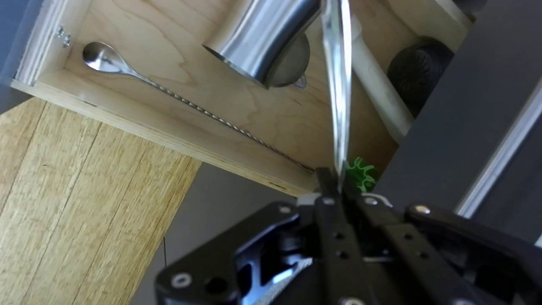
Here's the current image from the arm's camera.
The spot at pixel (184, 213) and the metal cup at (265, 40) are 0.654 metres apart.
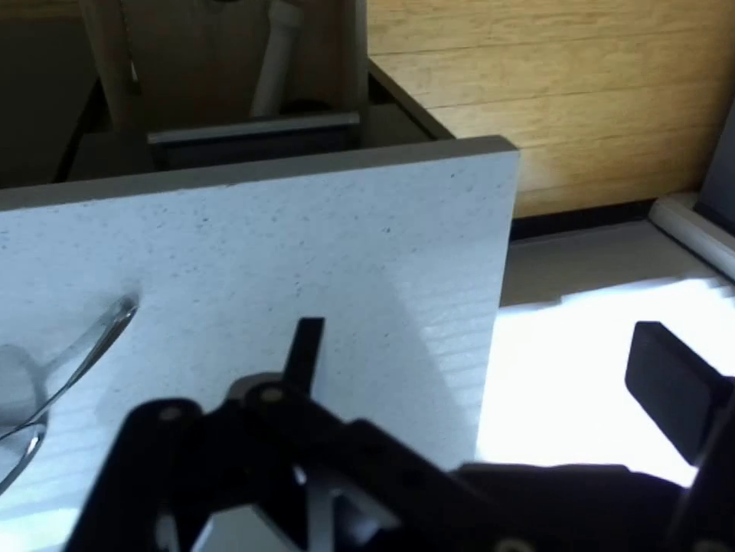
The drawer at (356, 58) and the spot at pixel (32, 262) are 0.373 metres apart.
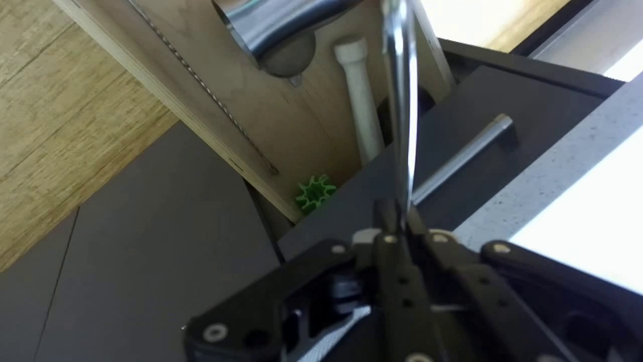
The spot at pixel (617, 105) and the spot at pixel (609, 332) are 0.253 metres apart.
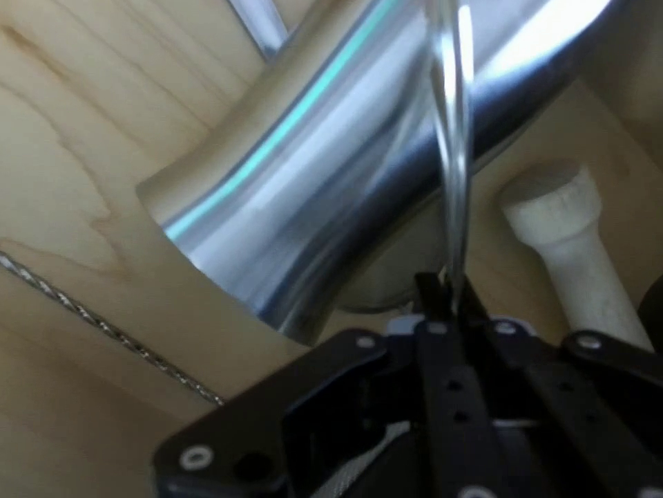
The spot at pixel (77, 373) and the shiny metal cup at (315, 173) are 0.146 metres apart.
